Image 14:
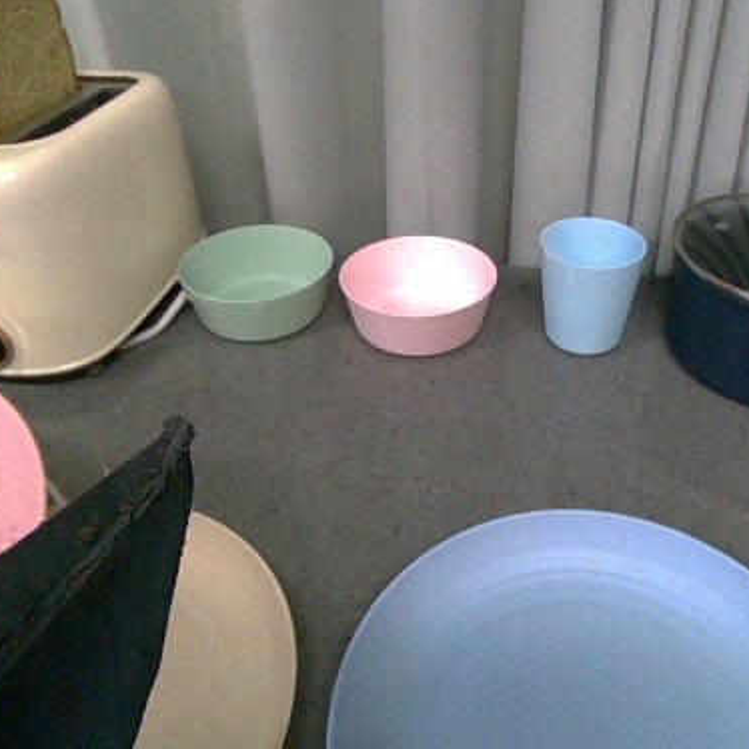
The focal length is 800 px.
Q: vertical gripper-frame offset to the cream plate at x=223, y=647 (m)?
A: down by 0.261
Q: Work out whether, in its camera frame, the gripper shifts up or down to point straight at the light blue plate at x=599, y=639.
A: down
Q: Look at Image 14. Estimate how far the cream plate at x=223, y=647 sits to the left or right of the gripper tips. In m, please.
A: left by 0.114
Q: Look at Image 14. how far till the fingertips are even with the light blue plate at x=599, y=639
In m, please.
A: 0.169
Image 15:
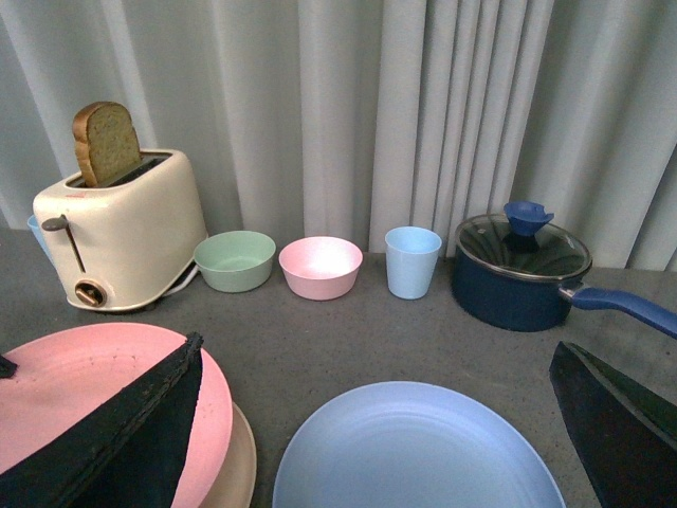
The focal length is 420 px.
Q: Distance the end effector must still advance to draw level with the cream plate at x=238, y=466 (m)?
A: 0.140
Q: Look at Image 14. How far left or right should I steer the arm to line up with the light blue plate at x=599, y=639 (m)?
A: right by 0.063
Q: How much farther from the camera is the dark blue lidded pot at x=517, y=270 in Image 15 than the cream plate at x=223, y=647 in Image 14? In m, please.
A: 0.128
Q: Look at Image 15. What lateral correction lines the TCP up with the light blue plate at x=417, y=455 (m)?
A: right by 0.062
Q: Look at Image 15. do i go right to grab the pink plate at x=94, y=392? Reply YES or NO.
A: NO
